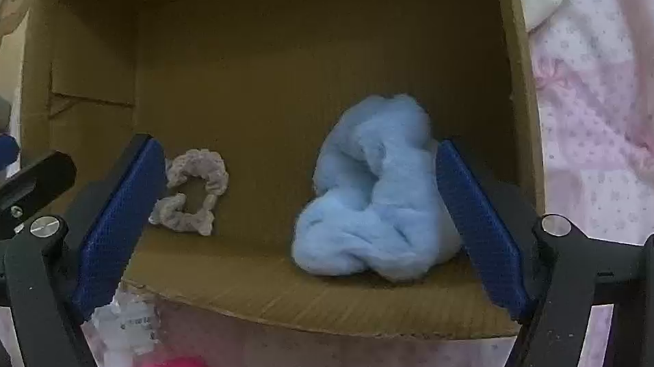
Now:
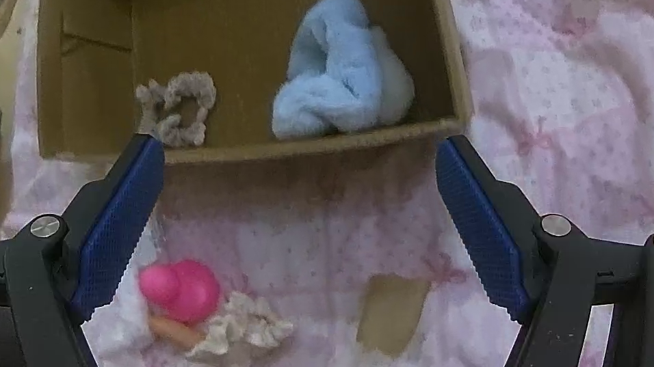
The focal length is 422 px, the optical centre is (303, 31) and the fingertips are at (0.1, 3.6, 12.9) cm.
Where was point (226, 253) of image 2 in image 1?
[230, 359]
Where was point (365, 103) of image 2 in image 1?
[421, 257]
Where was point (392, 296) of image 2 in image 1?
out of view
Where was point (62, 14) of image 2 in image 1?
[51, 68]
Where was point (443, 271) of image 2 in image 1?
out of view
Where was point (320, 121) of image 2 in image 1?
[359, 264]
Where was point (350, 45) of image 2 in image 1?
[411, 179]
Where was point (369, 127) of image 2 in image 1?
[418, 279]
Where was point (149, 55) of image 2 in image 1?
[153, 116]
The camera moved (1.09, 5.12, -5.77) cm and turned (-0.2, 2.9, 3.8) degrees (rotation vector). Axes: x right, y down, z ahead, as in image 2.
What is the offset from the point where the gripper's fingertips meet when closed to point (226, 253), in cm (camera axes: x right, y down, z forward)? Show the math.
In image 1: (230, 359)
Lens distortion: too large to triangulate
Depth by eye ≈ 25.3 cm
Right of the camera ≈ -5.1 cm
Down from the camera ≈ 14.9 cm
Offset = (right, down, depth) − fingertips = (-5.1, 14.9, 25.3) − (0.1, 3.6, 12.9) = (-5.2, 11.3, 12.4) cm
Would the fingertips close on that exact spot? no
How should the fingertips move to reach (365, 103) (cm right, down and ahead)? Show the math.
In image 1: (421, 257)
Lens distortion: too large to triangulate
Depth by eye ≈ 20.9 cm
Right of the camera = (x − centre x) × depth ÷ focal length = (365 − 303) × 20.9 ÷ 422 = 3.1 cm
Down from the camera = (y − centre y) × depth ÷ focal length = (103 − 31) × 20.9 ÷ 422 = 3.6 cm
Offset = (right, down, depth) − fingertips = (3.1, 3.6, 20.9) − (0.1, 3.6, 12.9) = (3.0, 0.0, 8.0) cm
Would the fingertips close on that exact spot? no
